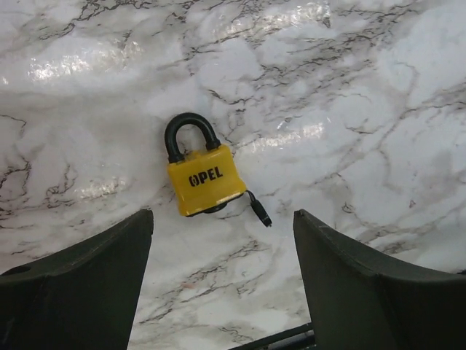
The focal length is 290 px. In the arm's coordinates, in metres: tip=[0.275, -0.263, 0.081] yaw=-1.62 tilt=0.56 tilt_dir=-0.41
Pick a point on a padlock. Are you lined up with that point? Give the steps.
Padlock: pixel (206, 180)
Going straight down, the gripper lands at: (211, 185)
Gap right in the picture: about -0.003 m
Gap up in the picture: about 0.004 m
Picture right, in the arm's axes = (cos(yaw), sin(yaw)) = (cos(-1.62), sin(-1.62)) = (-0.049, -0.999)
Picture up, in the arm's axes = (-sin(yaw), cos(yaw)) = (0.999, -0.049)
Move = gap right * picture right + gap up * picture up = -0.003 * (-0.049, -0.999) + 0.004 * (0.999, -0.049) = (0.004, 0.003) m
Target = tip + move = (0.275, -0.263) + (0.004, 0.003) = (0.279, -0.260) m
Distance to move = sqrt(0.004^2 + 0.003^2) = 0.005 m
Lined up (within 0.02 m)? 0.005 < 0.02, so yes
